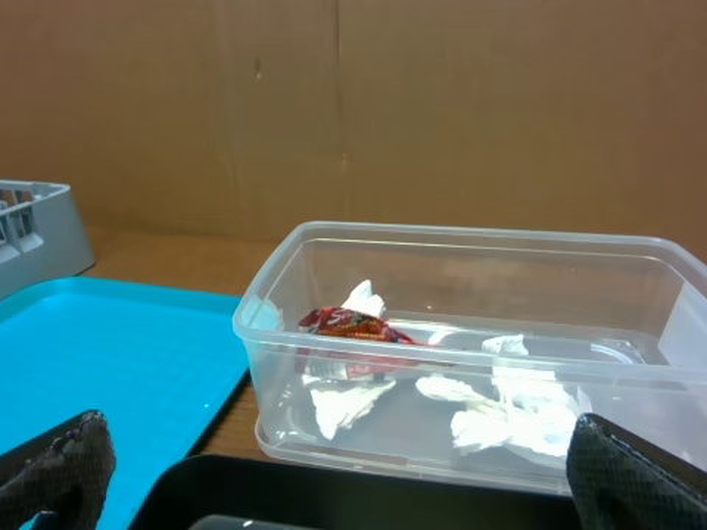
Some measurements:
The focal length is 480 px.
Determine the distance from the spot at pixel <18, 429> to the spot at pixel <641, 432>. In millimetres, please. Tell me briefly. Approximately 421 mm.
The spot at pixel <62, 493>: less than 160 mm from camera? yep
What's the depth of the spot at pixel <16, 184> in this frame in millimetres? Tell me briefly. The spot at pixel <16, 184> sits about 599 mm away.
